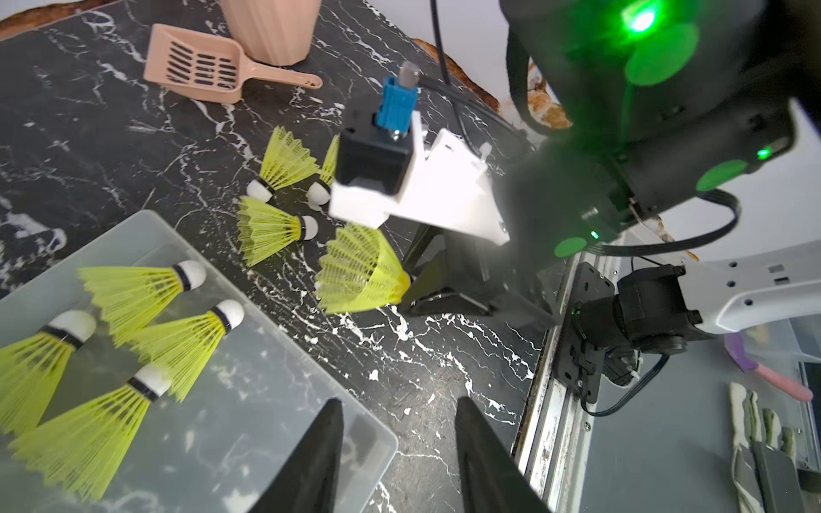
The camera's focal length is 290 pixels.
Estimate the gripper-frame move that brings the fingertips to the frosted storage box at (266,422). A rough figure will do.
left: 12 centimetres, then down: 16 centimetres, then forward: 11 centimetres
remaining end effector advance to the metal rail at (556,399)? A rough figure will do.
19 centimetres
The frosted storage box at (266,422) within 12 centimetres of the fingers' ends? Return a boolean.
false
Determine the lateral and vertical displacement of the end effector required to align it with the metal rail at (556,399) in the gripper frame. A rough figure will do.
right: 20 centimetres, then down: 25 centimetres
